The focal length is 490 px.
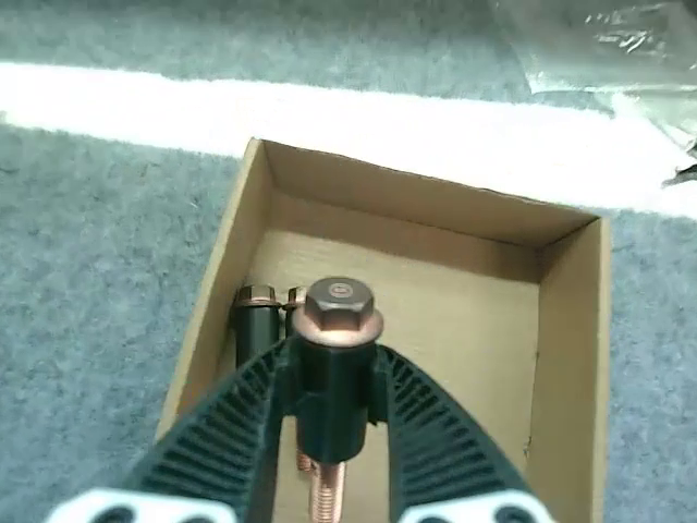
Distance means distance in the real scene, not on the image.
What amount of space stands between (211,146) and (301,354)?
16.4 cm

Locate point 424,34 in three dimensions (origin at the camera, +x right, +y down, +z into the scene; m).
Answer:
(0.036, -0.130, 0.282)

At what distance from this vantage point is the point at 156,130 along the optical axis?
0.805 ft

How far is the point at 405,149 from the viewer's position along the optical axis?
10.19 inches

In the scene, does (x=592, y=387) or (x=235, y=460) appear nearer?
(x=235, y=460)

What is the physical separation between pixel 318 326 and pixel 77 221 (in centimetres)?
16.8

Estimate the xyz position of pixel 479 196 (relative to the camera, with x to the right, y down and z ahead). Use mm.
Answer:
(50, -28, 207)

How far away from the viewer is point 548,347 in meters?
0.223

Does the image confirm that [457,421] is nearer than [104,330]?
Yes

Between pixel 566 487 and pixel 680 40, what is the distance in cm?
27.2

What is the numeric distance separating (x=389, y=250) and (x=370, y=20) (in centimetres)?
13.8

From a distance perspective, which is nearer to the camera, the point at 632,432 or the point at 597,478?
the point at 597,478

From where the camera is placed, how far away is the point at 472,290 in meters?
0.239

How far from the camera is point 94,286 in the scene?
220mm

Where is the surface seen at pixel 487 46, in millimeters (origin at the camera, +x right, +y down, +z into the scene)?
(73, -125, 285)

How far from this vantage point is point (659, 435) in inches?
9.11

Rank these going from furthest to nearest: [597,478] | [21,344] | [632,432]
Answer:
1. [632,432]
2. [21,344]
3. [597,478]

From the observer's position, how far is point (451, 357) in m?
0.229

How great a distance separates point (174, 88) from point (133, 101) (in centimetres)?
2.1

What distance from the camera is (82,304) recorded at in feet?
0.712

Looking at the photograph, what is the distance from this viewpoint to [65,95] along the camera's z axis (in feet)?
0.804

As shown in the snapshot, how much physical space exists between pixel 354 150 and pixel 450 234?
66mm

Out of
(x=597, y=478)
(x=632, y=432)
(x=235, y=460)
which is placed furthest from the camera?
(x=632, y=432)
